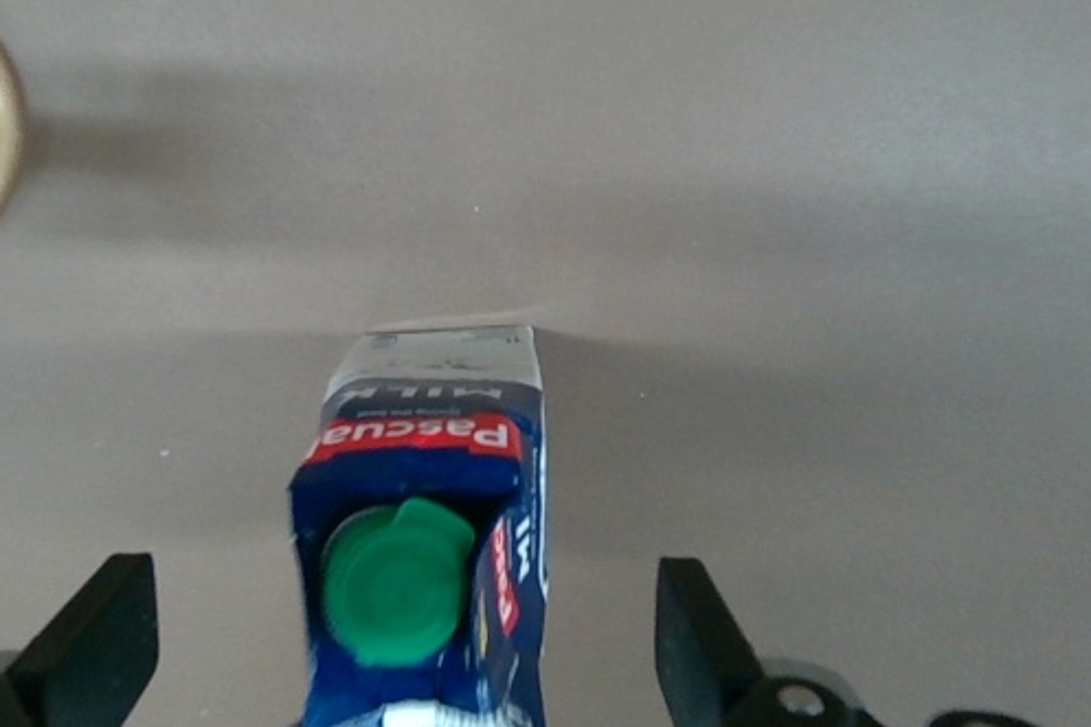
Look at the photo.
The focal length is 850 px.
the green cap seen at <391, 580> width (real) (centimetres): 3.0
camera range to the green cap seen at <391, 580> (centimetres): 17.6
